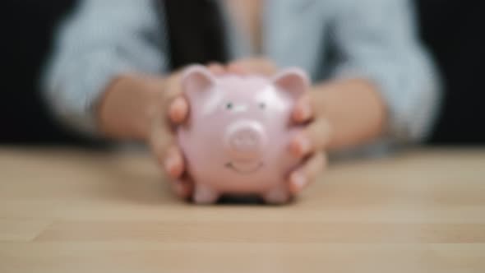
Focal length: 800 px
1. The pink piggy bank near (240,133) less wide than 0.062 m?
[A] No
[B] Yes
A
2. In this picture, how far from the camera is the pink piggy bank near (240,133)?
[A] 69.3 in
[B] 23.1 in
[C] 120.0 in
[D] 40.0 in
B
